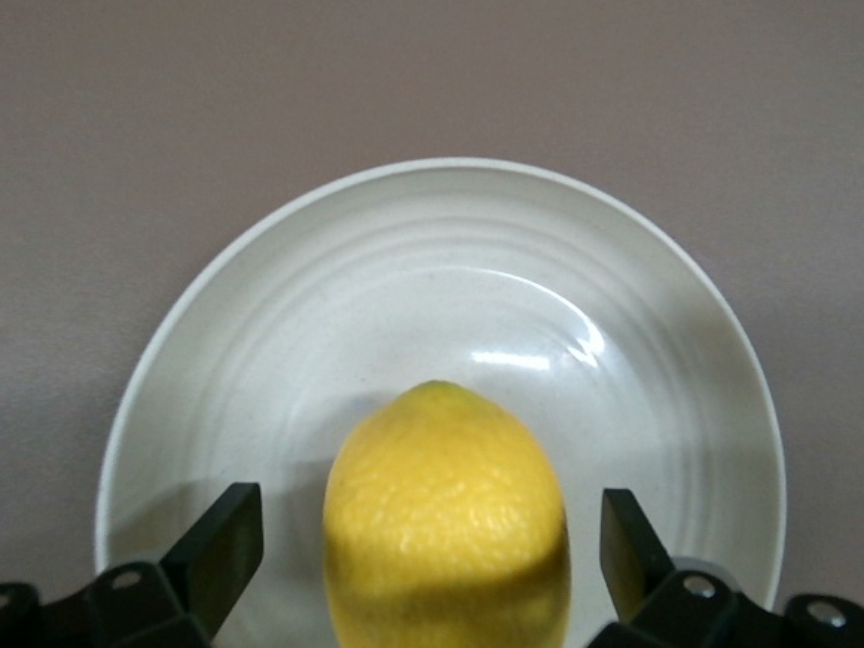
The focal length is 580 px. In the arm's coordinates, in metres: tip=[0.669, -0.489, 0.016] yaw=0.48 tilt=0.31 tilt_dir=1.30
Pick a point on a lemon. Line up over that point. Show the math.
Lemon: pixel (445, 514)
Spot straight below the gripper: (432, 515)
Offset right in the image ≈ -0.004 m
Offset up in the image ≈ 0.011 m
Image right, in the arm's axes = (cos(yaw), sin(yaw)) = (cos(0.48), sin(0.48)) = (0.887, 0.462)
Image up, in the arm's axes = (-sin(yaw), cos(yaw)) = (-0.462, 0.887)
Move = offset right · image right + offset up · image up = -0.004 · (0.887, 0.462) + 0.011 · (-0.462, 0.887) = (-0.009, 0.008) m
Goal = tip + move = (0.669, -0.489) + (-0.009, 0.008) = (0.660, -0.481) m
Distance to move = √((-0.009)² + 0.008²) = 0.012 m
Lined up before moving (within 0.02 m)? 0.012 < 0.02, so yes
